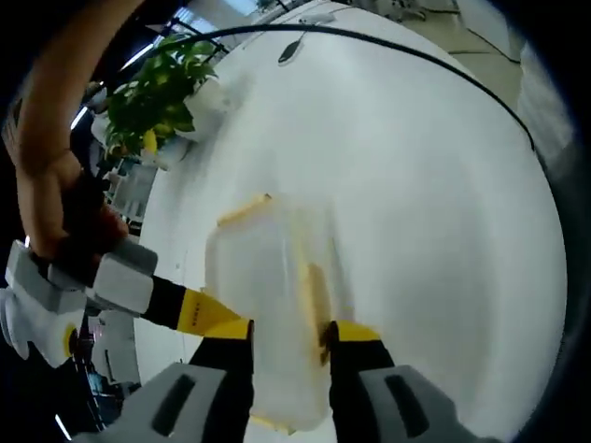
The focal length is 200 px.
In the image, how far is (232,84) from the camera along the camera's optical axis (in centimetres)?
55.7

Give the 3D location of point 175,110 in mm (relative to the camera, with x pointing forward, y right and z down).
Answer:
(343, -278, -262)

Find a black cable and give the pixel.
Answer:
(417,54)

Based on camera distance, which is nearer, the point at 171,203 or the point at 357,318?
the point at 357,318

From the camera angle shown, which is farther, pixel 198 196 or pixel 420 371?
pixel 198 196

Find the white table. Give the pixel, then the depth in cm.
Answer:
(436, 232), 13.2 cm

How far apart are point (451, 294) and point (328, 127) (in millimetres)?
230

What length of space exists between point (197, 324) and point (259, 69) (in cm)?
65.1

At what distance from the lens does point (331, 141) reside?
222 mm

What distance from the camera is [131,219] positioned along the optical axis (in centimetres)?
198.1

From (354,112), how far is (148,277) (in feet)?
0.866

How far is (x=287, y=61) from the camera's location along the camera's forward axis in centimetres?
38.0

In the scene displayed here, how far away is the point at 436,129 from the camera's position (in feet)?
0.487

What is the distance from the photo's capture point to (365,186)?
182mm

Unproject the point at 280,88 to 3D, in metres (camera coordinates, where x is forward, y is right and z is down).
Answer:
(0.340, -0.030, -0.276)

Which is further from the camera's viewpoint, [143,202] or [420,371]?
[143,202]

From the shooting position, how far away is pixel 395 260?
0.483 ft

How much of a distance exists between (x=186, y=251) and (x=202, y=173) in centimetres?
18.6

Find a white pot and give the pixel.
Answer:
[172, 152]

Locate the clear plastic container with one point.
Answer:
(268, 278)

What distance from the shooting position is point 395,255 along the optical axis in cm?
14.8
